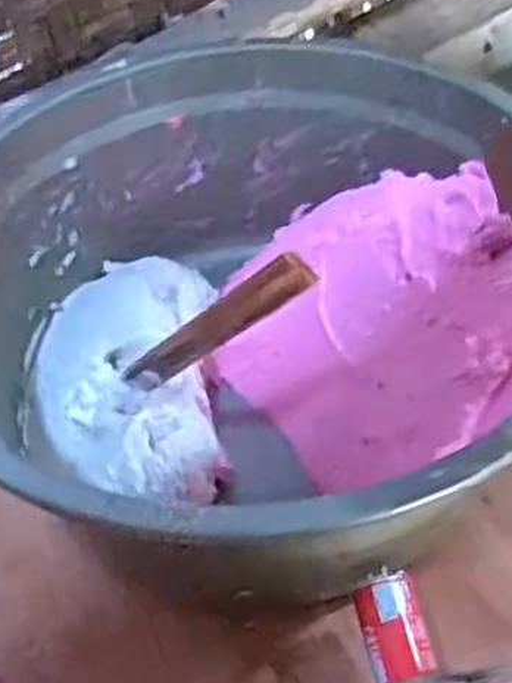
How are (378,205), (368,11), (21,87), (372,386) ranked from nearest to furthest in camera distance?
(372,386), (378,205), (21,87), (368,11)

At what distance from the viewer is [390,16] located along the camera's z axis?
50.99 inches

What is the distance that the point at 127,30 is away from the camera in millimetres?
1059

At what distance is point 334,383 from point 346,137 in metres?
0.22

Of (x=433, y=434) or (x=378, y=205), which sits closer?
(x=433, y=434)

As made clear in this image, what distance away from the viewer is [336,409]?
0.56 m

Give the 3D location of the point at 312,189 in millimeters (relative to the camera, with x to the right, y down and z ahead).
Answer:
(45, -120, 735)

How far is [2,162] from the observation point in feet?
2.06

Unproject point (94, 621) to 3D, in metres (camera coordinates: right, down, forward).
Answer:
(-0.103, 0.179, 0.556)

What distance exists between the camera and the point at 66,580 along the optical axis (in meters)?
0.58

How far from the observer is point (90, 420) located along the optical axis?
0.57m

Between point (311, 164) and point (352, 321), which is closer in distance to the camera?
point (352, 321)

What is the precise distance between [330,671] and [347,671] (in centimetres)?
1.0

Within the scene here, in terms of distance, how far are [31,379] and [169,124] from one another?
0.718 ft

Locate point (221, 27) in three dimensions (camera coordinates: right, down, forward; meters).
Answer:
(-0.040, -0.356, 1.066)

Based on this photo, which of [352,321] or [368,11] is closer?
[352,321]

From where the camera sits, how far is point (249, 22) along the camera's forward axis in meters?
1.08

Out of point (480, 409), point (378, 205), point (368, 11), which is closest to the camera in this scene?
point (480, 409)

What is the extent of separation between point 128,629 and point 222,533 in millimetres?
183

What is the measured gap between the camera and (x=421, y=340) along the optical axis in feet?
1.75

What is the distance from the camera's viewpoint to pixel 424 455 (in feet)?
1.63

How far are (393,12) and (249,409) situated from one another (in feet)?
2.67

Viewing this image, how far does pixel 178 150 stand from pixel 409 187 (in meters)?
0.19
